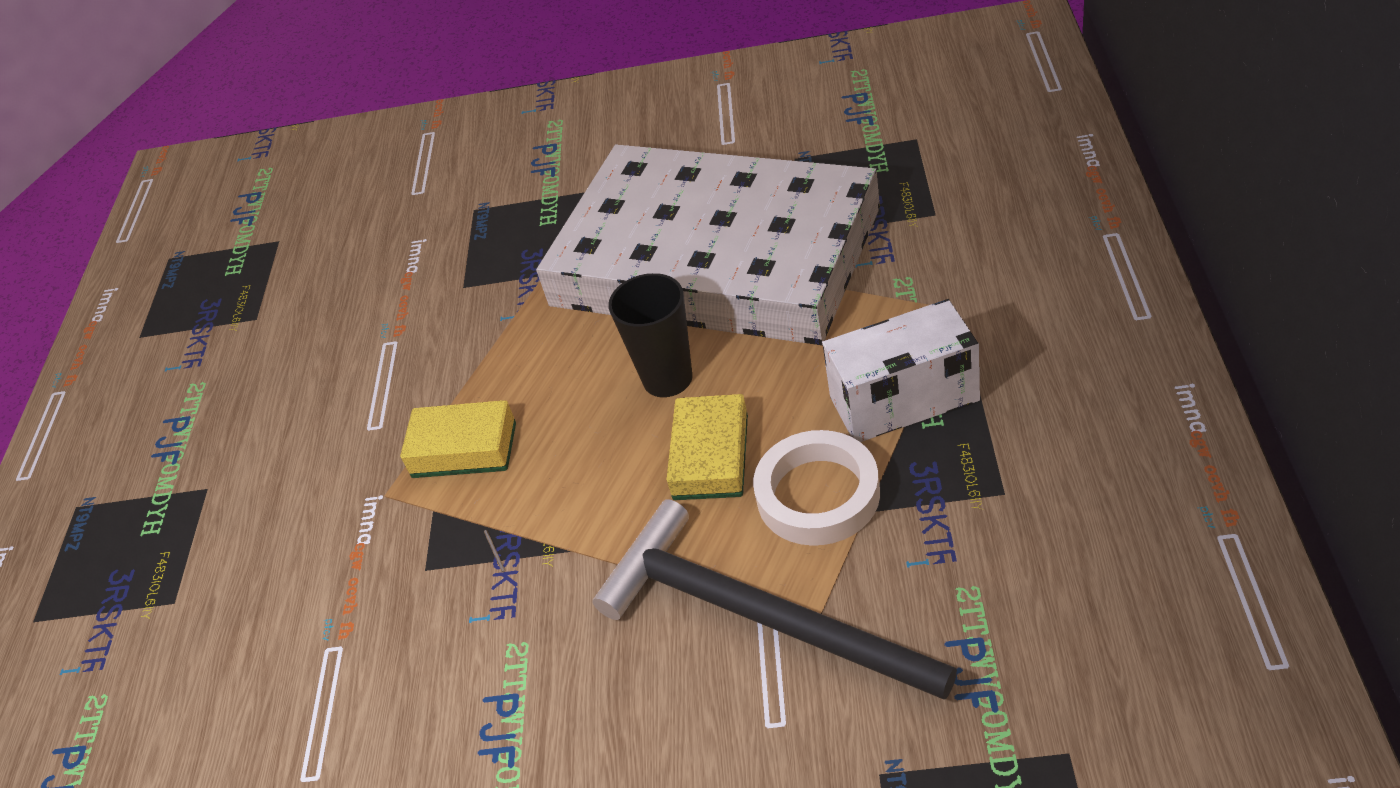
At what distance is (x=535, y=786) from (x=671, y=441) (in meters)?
0.321

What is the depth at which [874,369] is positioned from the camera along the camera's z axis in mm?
1104

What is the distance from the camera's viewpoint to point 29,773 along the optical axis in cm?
106.5

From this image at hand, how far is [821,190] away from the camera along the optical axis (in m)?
1.311

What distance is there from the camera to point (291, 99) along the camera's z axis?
328.9cm

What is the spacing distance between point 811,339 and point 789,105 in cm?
39.5

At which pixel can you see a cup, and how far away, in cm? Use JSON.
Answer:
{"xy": [658, 339], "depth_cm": 116.0}

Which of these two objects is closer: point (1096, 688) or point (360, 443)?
point (1096, 688)

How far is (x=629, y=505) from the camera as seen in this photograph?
1146 millimetres

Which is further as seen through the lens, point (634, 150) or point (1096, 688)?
point (634, 150)

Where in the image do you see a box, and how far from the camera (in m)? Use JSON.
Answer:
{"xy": [718, 238], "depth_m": 1.288}

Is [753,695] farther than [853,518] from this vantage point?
No

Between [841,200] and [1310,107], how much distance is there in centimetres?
46.4

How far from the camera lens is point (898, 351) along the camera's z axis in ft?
3.653

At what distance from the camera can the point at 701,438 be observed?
114.5 centimetres

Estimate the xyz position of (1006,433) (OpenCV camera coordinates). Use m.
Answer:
(0.266, 0.034, 1.131)

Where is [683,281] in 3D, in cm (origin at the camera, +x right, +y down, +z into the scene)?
(-1.6, -10.8, 125.4)

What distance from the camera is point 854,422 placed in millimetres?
1128

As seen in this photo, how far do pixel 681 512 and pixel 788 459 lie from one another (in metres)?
0.106
